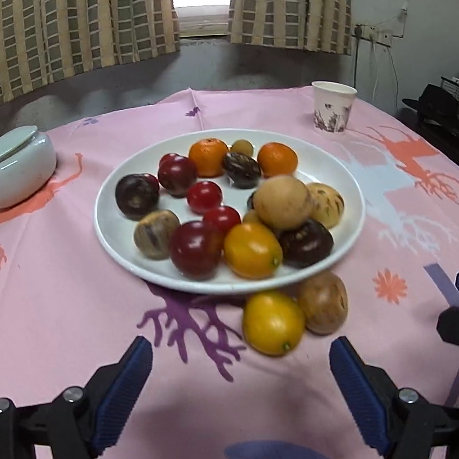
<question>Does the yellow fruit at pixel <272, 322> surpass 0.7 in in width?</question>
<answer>Yep</answer>
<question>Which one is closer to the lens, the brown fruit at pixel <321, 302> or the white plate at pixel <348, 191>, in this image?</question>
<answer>The brown fruit</answer>
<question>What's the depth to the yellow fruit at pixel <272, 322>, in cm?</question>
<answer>15 cm</answer>
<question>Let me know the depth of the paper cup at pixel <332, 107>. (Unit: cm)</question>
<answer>35 cm</answer>
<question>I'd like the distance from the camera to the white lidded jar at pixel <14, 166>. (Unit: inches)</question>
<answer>10 in</answer>
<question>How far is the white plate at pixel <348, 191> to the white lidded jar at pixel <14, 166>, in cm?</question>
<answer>41 cm</answer>
